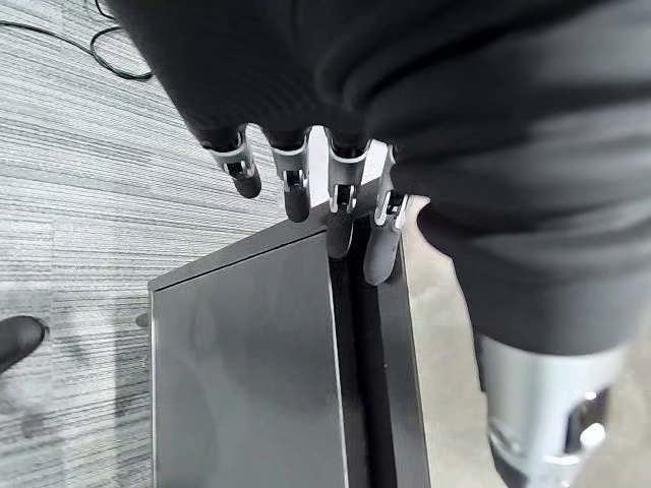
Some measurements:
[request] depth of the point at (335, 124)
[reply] The depth is 85 millimeters.
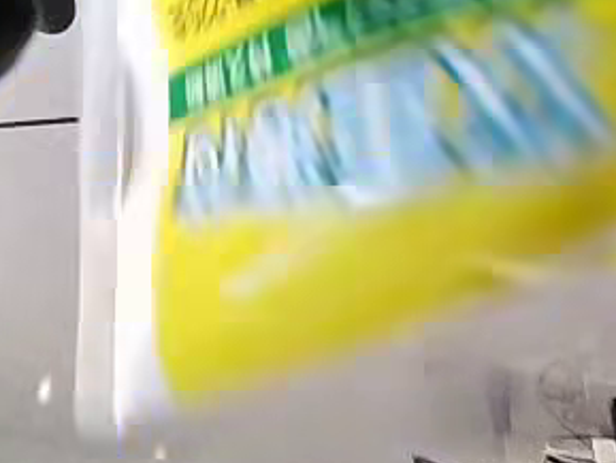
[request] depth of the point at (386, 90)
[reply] The depth is 114 millimeters.
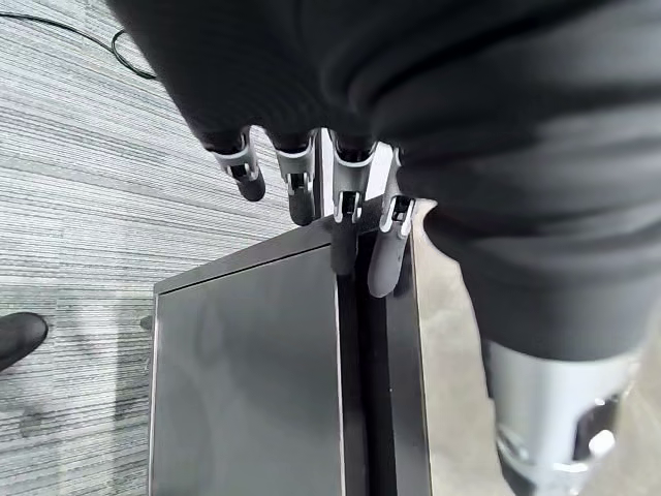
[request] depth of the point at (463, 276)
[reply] The depth is 74 millimeters.
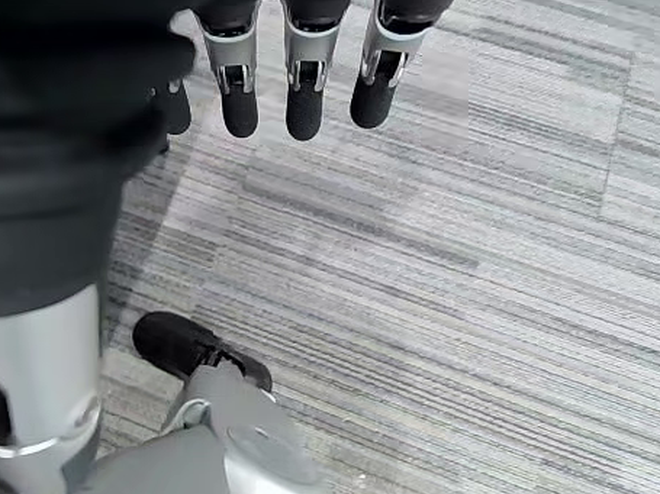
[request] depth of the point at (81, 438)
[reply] The depth is 96 millimeters.
